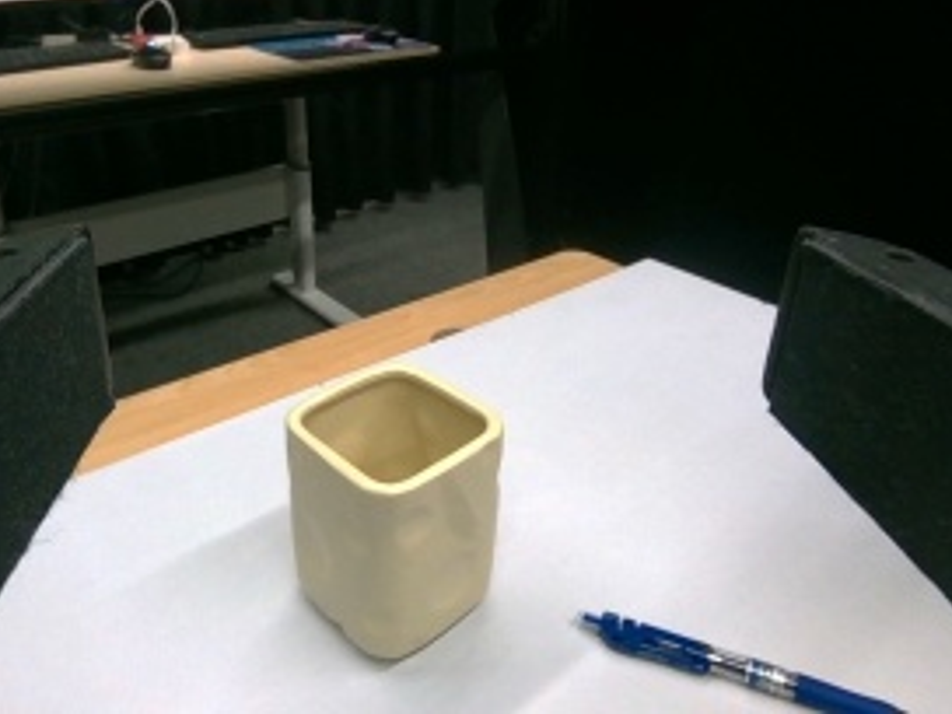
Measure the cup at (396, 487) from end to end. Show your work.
True size ≈ 13.6 cm
Endpoints: (389, 365), (408, 655)
Size in pixels = √((408 − 389)² + (655 − 365)²) = 291 px
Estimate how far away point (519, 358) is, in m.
0.609
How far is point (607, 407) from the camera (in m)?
0.545
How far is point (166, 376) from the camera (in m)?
1.809
